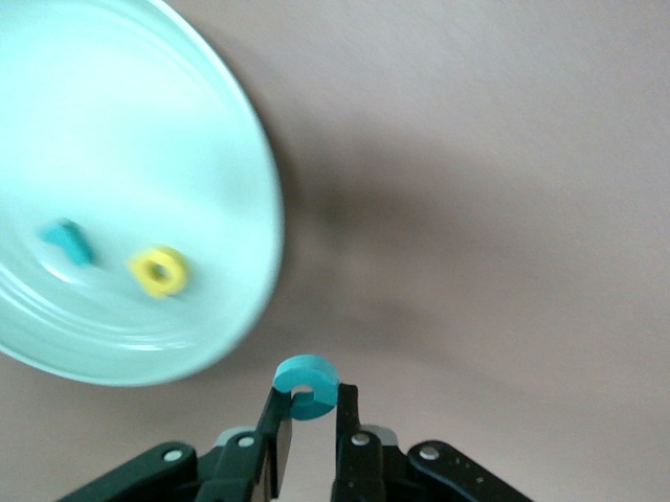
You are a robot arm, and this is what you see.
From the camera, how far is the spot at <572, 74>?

Close to 16.4 cm.

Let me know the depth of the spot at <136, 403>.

Maybe 25.8 cm.

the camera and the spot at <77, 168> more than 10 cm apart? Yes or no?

Yes.

